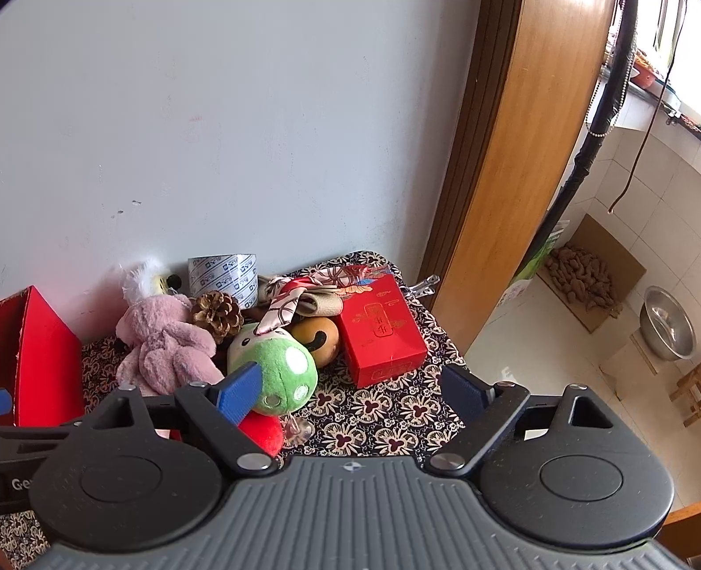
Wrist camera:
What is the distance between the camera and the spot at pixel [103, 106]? 205 mm
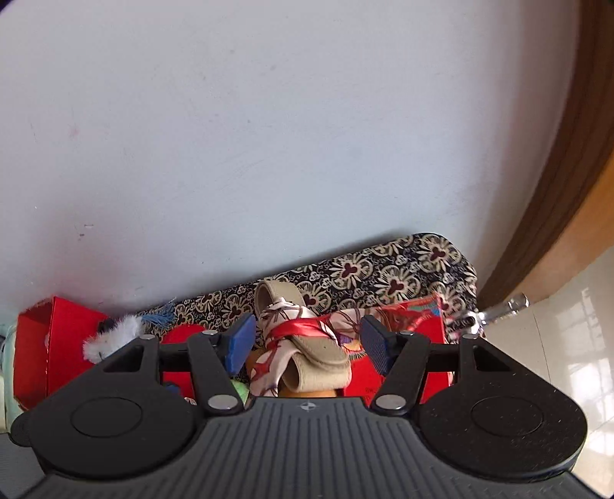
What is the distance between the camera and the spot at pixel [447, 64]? 132 mm
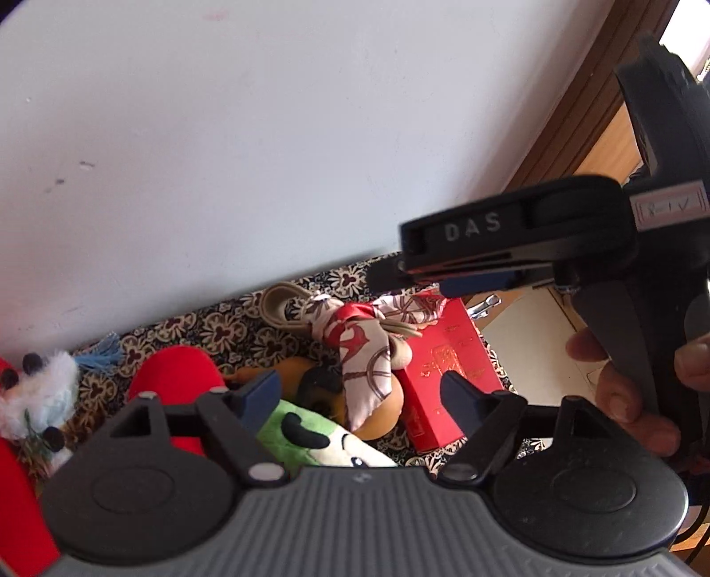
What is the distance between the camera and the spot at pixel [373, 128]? 221 mm
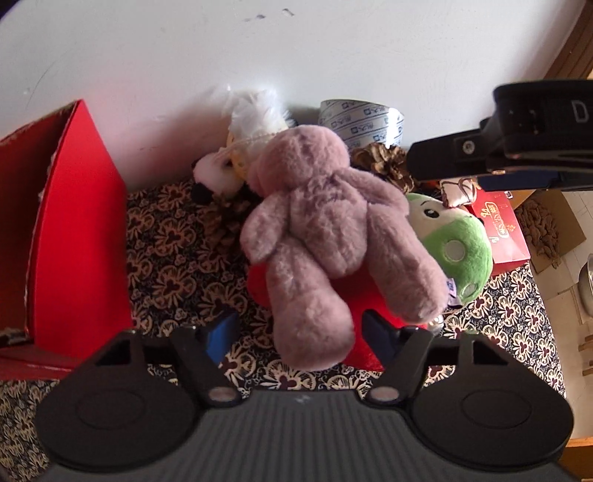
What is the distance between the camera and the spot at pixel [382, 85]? 253 mm
